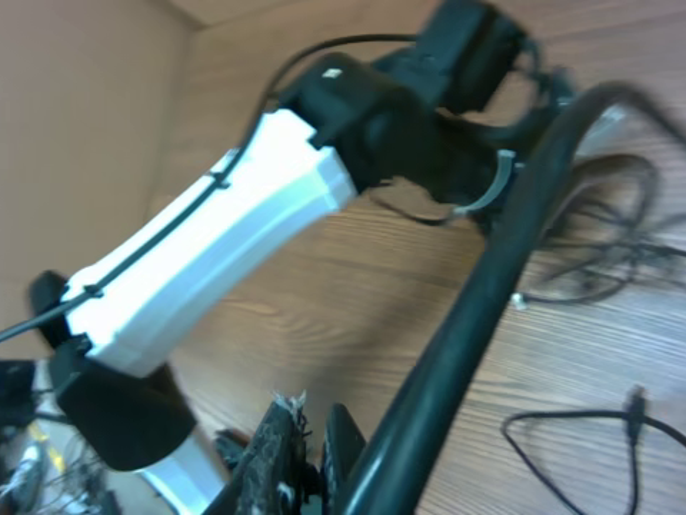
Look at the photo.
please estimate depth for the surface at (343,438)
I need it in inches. 3.0 inches
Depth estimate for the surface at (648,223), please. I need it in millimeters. 434 millimeters
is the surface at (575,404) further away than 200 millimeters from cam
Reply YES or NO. YES
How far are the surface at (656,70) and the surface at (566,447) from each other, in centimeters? 36.7 centimeters
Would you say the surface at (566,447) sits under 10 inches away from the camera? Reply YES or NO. NO
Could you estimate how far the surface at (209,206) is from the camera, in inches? 10.8 inches
